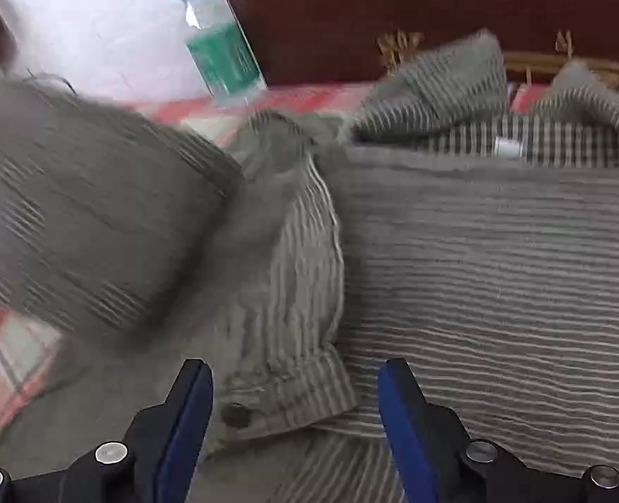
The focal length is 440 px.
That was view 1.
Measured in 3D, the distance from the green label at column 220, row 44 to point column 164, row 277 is 30.2cm.
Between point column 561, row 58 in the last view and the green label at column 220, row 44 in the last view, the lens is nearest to point column 561, row 58 in the last view.
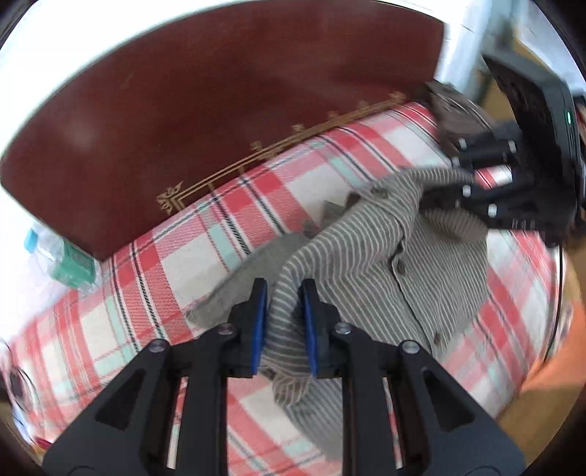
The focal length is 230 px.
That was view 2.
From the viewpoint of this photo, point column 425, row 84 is 38.7cm away.
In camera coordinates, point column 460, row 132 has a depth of 31.4cm.
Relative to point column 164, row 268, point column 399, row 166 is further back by 4.4cm.
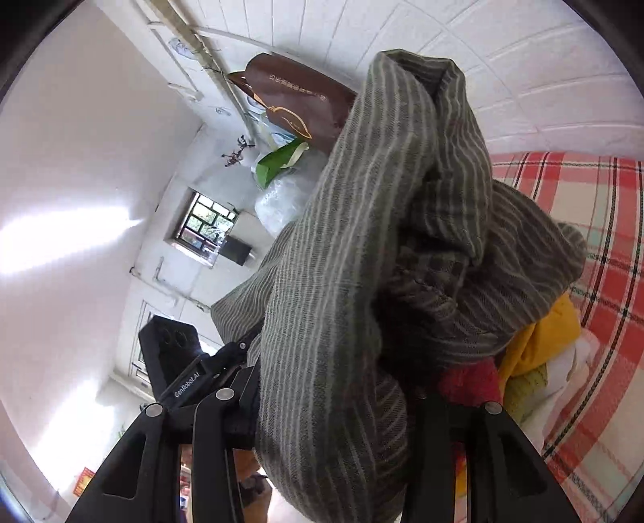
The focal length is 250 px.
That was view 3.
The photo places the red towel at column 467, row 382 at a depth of 8.4cm.
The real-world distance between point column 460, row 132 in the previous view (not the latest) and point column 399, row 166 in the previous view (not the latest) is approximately 18.5cm.
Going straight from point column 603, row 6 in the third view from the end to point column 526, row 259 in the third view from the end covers 20.5cm.
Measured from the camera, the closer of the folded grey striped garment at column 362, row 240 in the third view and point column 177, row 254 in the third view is the folded grey striped garment at column 362, row 240 in the third view.
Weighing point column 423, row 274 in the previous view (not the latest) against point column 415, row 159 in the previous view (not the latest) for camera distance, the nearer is point column 423, row 274 in the previous view (not the latest).
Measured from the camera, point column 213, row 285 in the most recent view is 238.2cm away.
